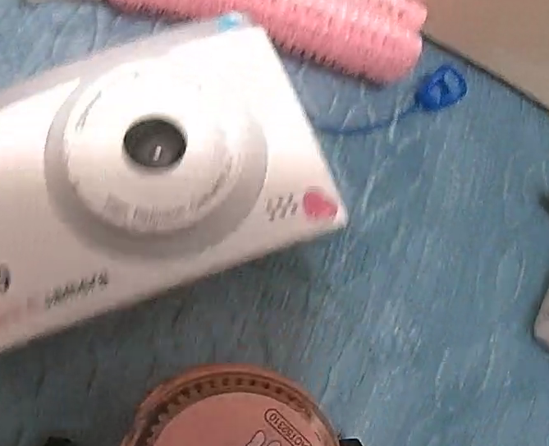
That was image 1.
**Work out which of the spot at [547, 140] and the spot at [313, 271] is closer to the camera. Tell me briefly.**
The closer one is the spot at [313, 271].

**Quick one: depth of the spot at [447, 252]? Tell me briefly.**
The camera is 142 millimeters from the spot at [447, 252].

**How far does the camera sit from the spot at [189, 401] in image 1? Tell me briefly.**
It's 87 millimeters away.

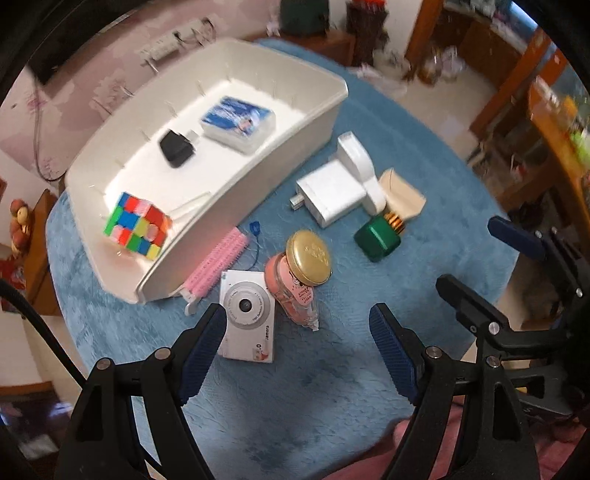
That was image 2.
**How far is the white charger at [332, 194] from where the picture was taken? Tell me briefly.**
Somewhere near 220 millimeters.

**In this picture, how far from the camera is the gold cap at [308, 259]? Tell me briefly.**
About 199 millimeters.

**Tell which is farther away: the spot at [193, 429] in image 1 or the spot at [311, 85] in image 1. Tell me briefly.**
The spot at [311, 85] in image 1 is more distant.

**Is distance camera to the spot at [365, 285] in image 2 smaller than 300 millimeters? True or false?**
true

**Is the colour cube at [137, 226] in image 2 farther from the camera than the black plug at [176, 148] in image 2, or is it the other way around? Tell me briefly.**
The black plug.

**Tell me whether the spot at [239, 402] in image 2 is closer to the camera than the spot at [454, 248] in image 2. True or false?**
true

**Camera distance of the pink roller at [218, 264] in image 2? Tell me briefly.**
Approximately 215 millimeters.

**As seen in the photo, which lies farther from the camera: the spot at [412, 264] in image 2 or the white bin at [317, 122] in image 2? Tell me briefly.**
the spot at [412, 264] in image 2

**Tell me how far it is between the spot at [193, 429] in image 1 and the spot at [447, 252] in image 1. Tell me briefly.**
approx 91 millimeters

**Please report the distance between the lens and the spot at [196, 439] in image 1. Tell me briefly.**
85 millimeters, roughly.

